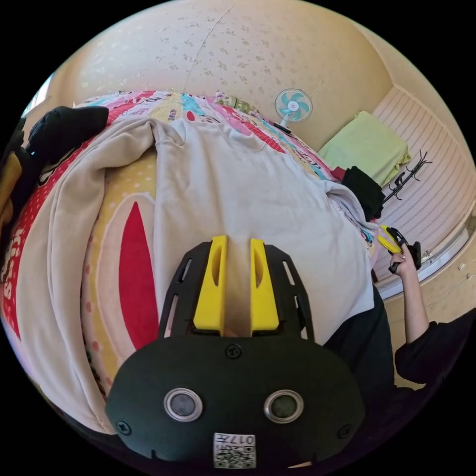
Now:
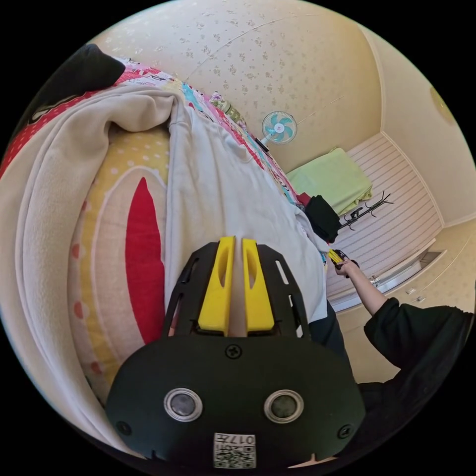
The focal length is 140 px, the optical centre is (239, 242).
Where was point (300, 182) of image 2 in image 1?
[334, 156]
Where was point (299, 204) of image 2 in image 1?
[335, 180]
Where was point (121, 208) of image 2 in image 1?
[117, 234]
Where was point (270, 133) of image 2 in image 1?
[287, 114]
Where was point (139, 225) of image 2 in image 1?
[130, 244]
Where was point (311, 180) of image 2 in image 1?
[345, 151]
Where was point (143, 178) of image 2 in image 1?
[135, 203]
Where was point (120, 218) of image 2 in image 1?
[116, 242]
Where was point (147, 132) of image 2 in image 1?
[139, 160]
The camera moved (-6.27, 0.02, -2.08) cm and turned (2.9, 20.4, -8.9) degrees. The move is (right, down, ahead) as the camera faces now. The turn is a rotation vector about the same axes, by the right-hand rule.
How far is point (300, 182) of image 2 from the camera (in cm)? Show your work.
In image 1: (334, 156)
Lens distortion: too large to triangulate
Depth ≈ 223.4 cm
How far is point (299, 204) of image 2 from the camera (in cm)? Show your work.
In image 1: (335, 180)
Lens distortion: too large to triangulate
Depth ≈ 93.4 cm
